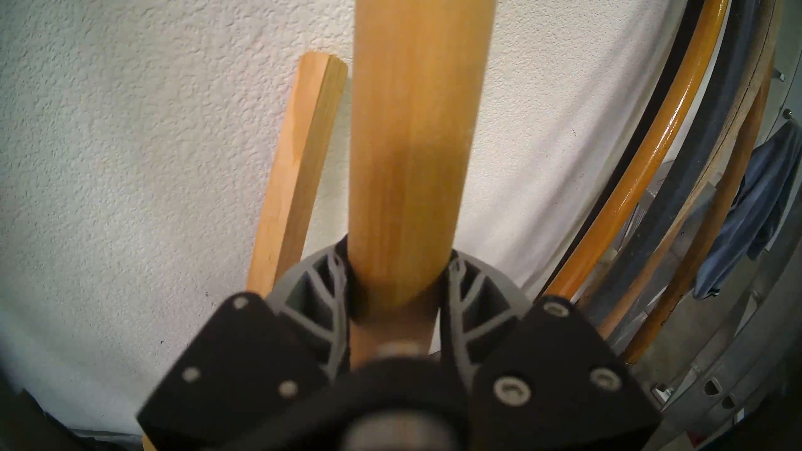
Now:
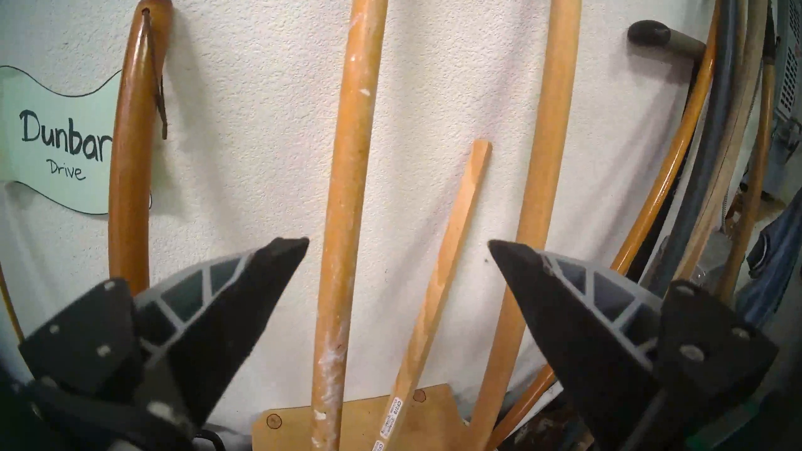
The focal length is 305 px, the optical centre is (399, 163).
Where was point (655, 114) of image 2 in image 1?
[648, 10]
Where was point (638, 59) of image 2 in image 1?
out of view
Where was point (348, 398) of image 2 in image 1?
hidden
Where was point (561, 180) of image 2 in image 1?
[500, 116]
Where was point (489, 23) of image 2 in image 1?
out of view
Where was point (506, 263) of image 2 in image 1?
on the gripper
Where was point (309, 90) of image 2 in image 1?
out of view
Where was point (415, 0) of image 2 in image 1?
out of view
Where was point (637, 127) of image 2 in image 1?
[623, 27]
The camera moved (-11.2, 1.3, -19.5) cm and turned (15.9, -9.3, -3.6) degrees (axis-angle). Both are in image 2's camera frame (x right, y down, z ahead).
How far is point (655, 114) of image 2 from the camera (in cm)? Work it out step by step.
Same point in image 1: (648, 10)
Lens distortion: too large to triangulate
Depth by eye ≈ 45.9 cm
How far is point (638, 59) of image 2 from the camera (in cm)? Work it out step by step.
Same point in image 1: out of view, so can't triangulate
Depth by eye ≈ 40.3 cm
